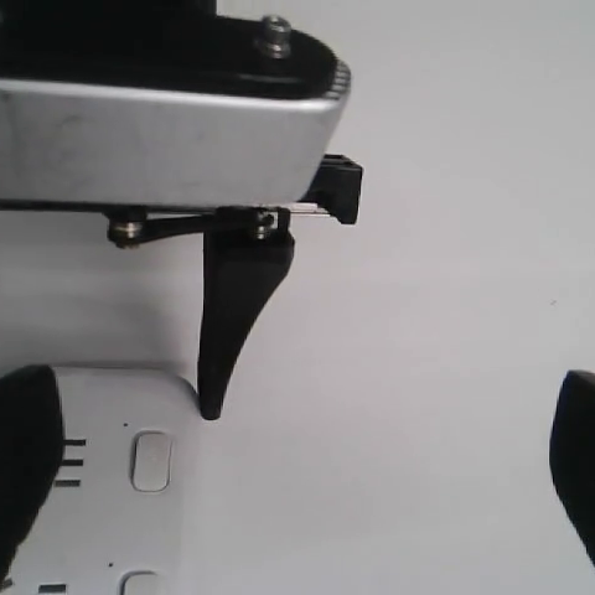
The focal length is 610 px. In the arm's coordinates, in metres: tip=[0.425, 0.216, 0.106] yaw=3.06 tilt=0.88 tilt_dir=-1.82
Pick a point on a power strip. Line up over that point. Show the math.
Power strip: pixel (104, 538)
Going straight down, the gripper lands at: (228, 524)
Gap right in the picture ≈ -0.041 m
Gap up in the picture ≈ -0.008 m
Picture right, in the arm's axes = (cos(yaw), sin(yaw)) = (cos(3.06), sin(3.06)) = (-0.997, 0.082)
Picture up, in the arm's axes = (-sin(yaw), cos(yaw)) = (-0.082, -0.997)
Move = gap right × picture right + gap up × picture up = -0.041 × (-0.997, 0.082) + (-0.008) × (-0.082, -0.997) = (0.042, 0.005) m
Goal = tip + move = (0.425, 0.216) + (0.042, 0.005) = (0.467, 0.221) m
Distance to move = √(0.042² + 0.005²) = 0.042 m
Lined up to begin with (within 0.02 m)? 0.042 ≥ 0.02, so no
